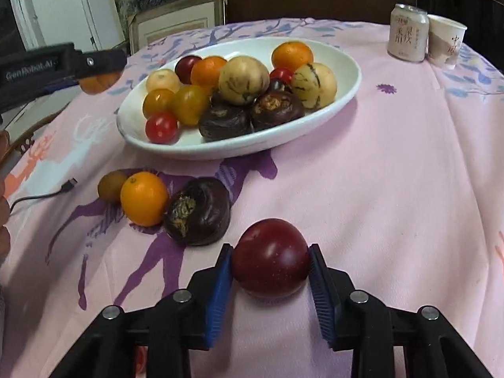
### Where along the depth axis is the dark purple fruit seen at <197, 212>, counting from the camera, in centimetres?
13.9 cm

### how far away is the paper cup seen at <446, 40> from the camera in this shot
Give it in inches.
9.9 in

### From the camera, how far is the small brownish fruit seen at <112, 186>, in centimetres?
16.5 cm

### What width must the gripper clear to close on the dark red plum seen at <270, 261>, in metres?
0.037 m

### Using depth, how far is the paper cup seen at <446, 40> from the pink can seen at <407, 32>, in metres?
0.070 m

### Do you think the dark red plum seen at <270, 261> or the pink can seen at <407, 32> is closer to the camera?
the dark red plum

